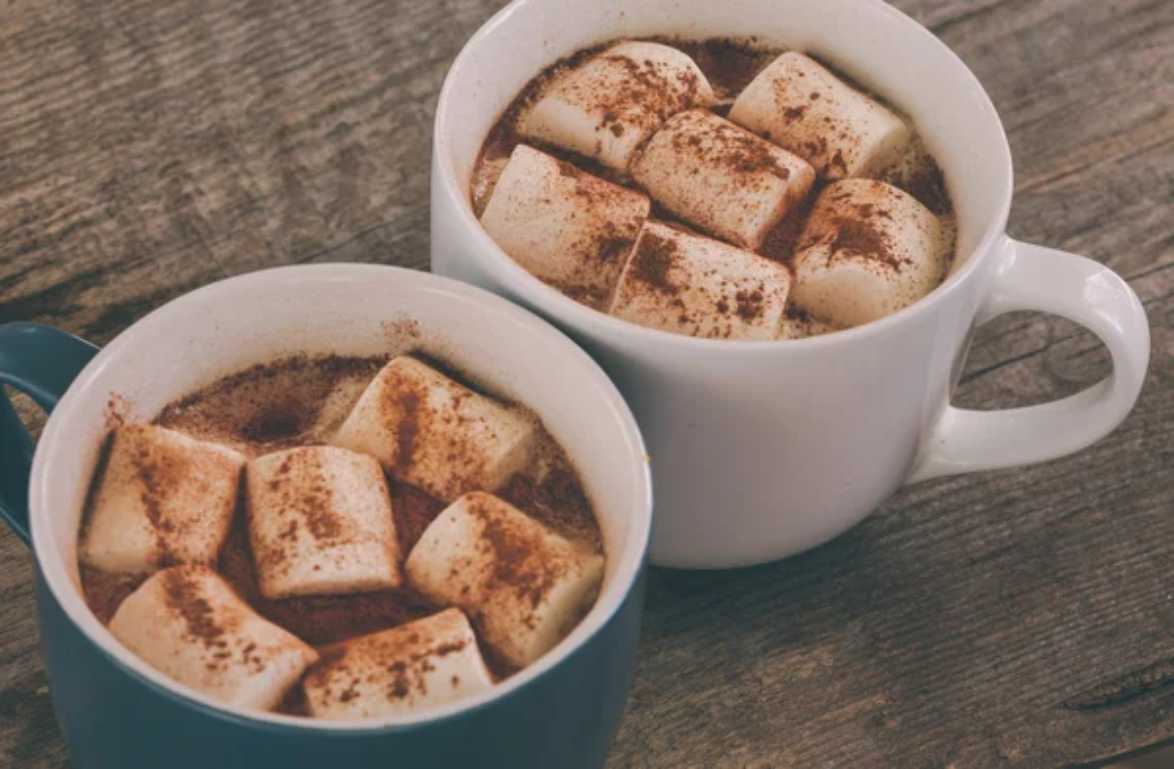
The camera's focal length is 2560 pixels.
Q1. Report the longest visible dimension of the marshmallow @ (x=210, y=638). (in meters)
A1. 0.03 m

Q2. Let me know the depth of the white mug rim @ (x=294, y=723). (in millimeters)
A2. 362 mm

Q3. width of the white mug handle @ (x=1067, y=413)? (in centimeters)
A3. 3 cm

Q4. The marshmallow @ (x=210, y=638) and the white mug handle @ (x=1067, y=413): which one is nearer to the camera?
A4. the marshmallow

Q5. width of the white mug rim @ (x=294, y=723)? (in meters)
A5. 0.09 m

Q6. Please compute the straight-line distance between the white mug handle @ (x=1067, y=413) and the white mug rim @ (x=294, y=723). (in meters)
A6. 0.16 m

